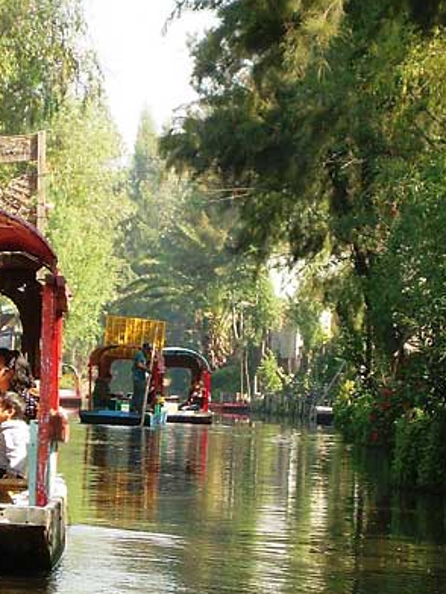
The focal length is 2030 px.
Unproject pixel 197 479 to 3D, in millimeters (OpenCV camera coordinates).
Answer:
(-364, 2663, 29612)

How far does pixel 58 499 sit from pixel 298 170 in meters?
21.4

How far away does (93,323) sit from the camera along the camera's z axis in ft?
234

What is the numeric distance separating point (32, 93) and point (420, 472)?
53.9ft

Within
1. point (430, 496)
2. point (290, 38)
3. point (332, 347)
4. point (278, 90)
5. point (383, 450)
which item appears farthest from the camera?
point (332, 347)

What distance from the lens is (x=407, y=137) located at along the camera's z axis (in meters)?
31.6

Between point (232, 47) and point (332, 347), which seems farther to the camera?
point (332, 347)

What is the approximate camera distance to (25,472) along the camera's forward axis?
15563 mm

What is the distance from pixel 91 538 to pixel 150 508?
4.77 meters

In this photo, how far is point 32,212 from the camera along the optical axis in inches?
681

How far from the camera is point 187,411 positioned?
6410cm

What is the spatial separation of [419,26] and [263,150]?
57.5 feet

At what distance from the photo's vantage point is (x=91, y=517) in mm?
20590

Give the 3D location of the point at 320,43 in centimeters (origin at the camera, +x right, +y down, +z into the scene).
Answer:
(83, -215, 1725)

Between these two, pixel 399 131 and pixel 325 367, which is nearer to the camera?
pixel 399 131

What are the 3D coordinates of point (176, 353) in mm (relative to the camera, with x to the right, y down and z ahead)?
(-1562, 1921, 68664)

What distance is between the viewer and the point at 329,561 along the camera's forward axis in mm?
17231

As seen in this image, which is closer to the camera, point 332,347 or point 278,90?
point 278,90

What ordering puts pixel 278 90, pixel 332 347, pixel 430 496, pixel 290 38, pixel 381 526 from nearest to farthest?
1. pixel 290 38
2. pixel 381 526
3. pixel 430 496
4. pixel 278 90
5. pixel 332 347

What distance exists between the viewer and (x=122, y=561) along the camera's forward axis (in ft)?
52.5

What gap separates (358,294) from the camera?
39779 millimetres

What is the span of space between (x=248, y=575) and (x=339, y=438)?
3743 centimetres

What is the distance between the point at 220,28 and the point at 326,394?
48770 millimetres
